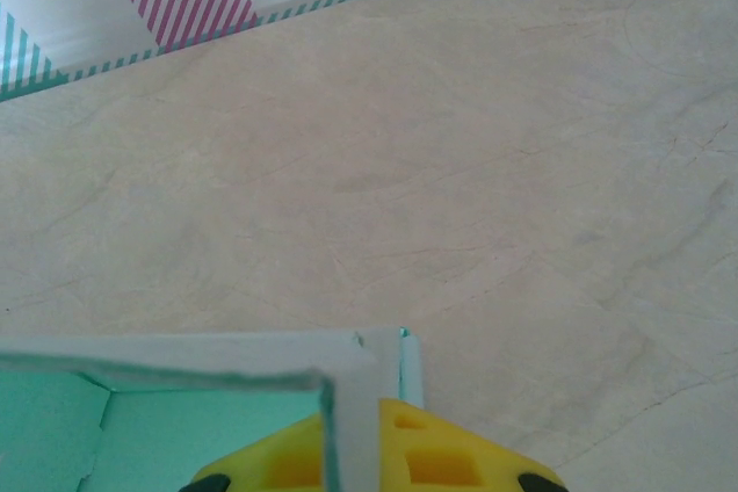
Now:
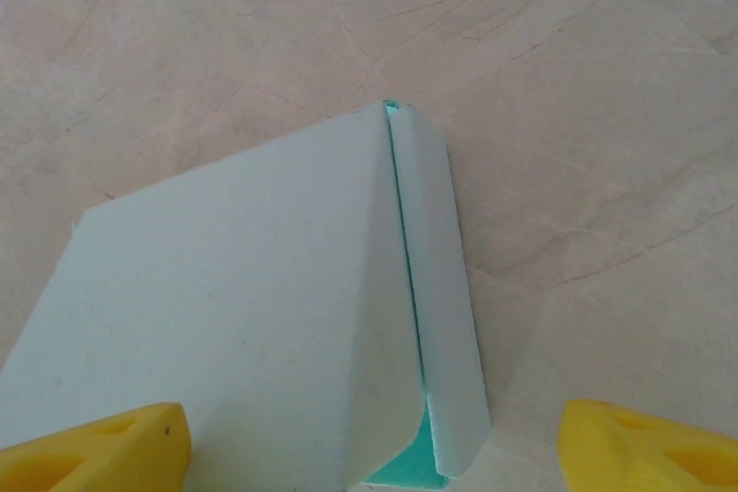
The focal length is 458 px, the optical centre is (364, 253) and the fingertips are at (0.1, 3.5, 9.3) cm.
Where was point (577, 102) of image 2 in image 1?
[521, 332]
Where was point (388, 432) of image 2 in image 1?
out of view
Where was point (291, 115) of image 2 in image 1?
[281, 320]
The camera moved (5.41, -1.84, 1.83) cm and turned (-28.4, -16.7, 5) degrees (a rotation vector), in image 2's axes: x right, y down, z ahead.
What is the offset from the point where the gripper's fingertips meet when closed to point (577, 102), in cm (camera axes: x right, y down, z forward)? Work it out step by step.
In image 1: (521, 332)
Lens distortion: small
With the camera's turn undone = (521, 332) rotated by (28.4, 16.7, -5) degrees = (705, 66)
Parallax in x = 705 - 577 = 128 px
Pixels from centre = 705 - 364 = 341 px
Depth = (focal length · move right - pixels from centre · move ahead) / parallax = (458 · 5.41 - 341 · 1.83) / 128 = (2477.78 - 624.03) / 128 = 1853.75 / 128 = 14.5 cm
Right of the camera = (x - centre x) · depth / focal length = (577 - 364) · 14.5 / 458 = 6.7 cm
Down from the camera = (y - centre y) · depth / focal length = (102 - 253) · 14.5 / 458 = -4.8 cm
Offset = (right, down, depth) - fingertips = (6.7, -4.8, 14.5) - (0.1, 3.5, 9.3) = (6.6, -8.3, 5.2) cm
If I closed now, would that point be between the fingertips? no
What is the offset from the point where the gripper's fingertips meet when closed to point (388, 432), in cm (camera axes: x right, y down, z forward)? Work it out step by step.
In image 1: out of view, so can't triangulate
Depth ≈ 9.8 cm
Right of the camera = (x - centre x) · depth / focal length = (388 - 364) · 9.8 / 458 = 0.5 cm
Down from the camera = (y - centre y) · depth / focal length = (432 - 253) · 9.8 / 458 = 3.8 cm
Offset = (right, down, depth) - fingertips = (0.5, 3.8, 9.8) - (0.1, 3.5, 9.3) = (0.4, 0.3, 0.5) cm
If I closed now, would that point be between the fingertips? yes
